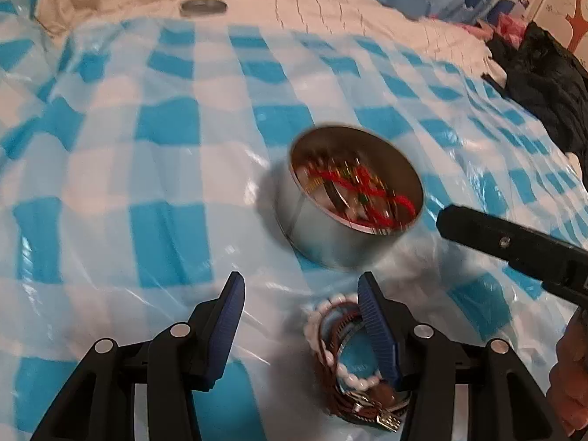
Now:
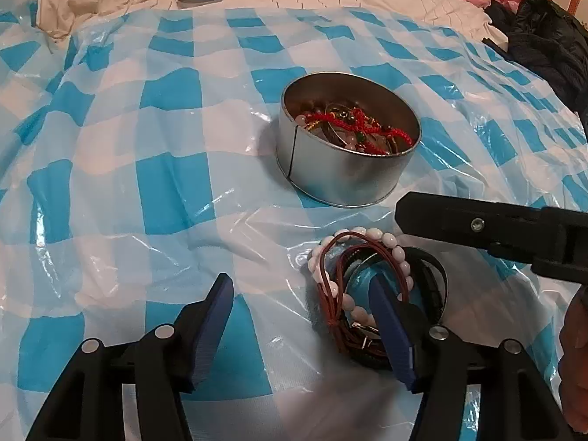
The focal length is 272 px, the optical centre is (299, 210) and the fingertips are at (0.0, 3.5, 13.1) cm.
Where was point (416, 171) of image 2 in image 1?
[412, 233]
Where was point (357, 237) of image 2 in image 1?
[352, 306]
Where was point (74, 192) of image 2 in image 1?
[63, 235]
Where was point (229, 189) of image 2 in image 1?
[227, 247]
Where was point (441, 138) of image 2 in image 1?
[439, 196]
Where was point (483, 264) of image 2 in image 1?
[467, 327]
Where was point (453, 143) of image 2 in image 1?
[449, 200]
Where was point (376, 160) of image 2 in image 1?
[379, 234]
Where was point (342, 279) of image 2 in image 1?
[337, 347]
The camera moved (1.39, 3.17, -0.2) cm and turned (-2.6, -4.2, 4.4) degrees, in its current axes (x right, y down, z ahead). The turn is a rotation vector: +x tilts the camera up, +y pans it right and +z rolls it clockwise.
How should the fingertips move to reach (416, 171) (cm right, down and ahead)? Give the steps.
In image 1: (412, 233)
Lens distortion: too large to triangulate
Estimated depth ≈ 20.1 cm
Right of the camera ≈ 9.3 cm
Down from the camera ≈ -3.1 cm
Offset = (right, down, depth) − fingertips = (9.3, -3.1, 20.1) − (0.0, 3.5, 13.1) = (9.3, -6.6, 7.0) cm
Would closing now pinch that exact spot? no
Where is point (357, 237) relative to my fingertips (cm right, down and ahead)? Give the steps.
In image 1: (352, 306)
Lens distortion: small
Without the rotation = (352, 306) rotated by (2.6, 4.2, -4.4) degrees = (379, 289)
Parallax in y = 289 − 237 = 52 px
Pixels from centre = 289 − 210 = 79 px
Depth = (focal length × move down − pixels from centre × move ahead) ÷ parallax = (272 × 3.17 − 79 × (-0.2)) ÷ 52 = (862.24 − (-15.8)) ÷ 52 = 878.04 ÷ 52 = 16.9 cm
Right of the camera = (x − centre x) × depth ÷ focal length = (357 − 299) × 16.9 ÷ 272 = 3.6 cm
Down from the camera = (y − centre y) × depth ÷ focal length = (237 − 210) × 16.9 ÷ 272 = 1.7 cm
Offset = (right, down, depth) − fingertips = (3.6, 1.7, 16.9) − (0.0, 3.5, 13.1) = (3.6, -1.8, 3.8) cm
Would closing now pinch that exact spot? no
